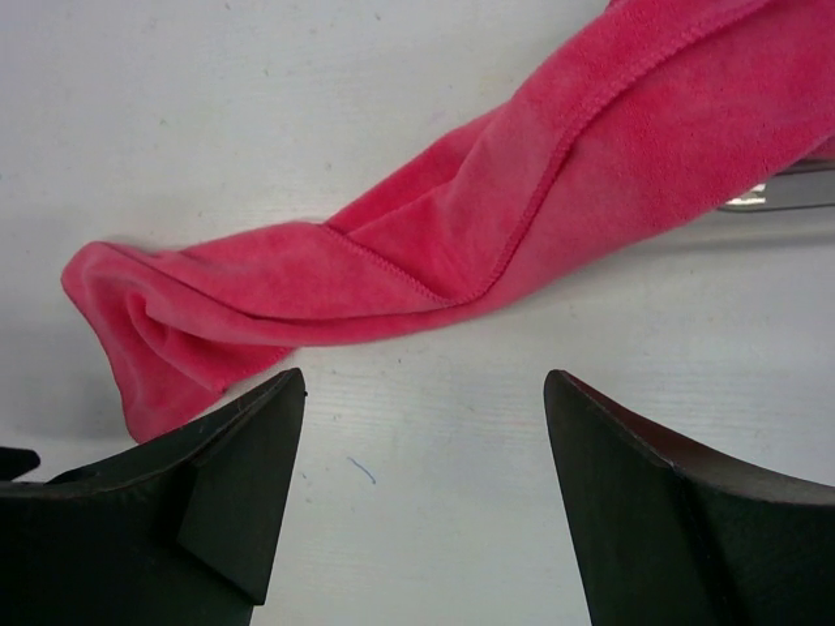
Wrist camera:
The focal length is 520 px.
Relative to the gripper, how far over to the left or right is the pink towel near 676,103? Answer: Right by 90mm.
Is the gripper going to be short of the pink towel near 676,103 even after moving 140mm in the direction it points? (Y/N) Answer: N.
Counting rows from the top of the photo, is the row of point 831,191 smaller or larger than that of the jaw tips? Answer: Smaller.
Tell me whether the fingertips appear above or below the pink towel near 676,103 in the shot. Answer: Below.
